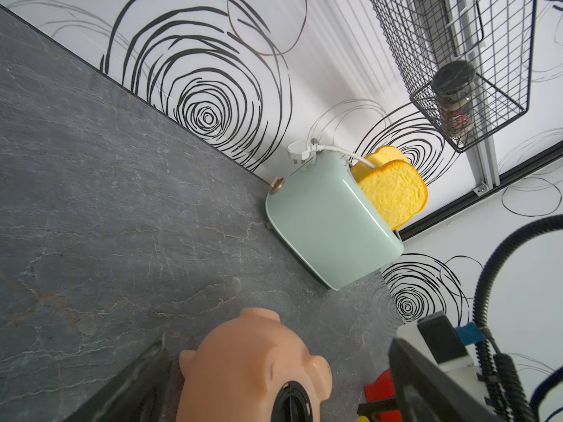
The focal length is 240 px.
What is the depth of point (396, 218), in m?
0.40
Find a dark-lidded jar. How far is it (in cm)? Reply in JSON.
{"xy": [453, 84], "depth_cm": 27.8}
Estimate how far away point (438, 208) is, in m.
0.81
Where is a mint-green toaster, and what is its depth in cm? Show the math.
Location: (321, 213)
Opposite edges: (294, 172), (365, 275)
Span in pixels = √((365 − 294)² + (275 − 172)²) = 125 px
Actual span ≈ 21.7 cm
Distance = focal length × actual span / span in pixels = 240 × 21.7 / 125 = 41.7 cm
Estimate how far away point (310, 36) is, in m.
0.39
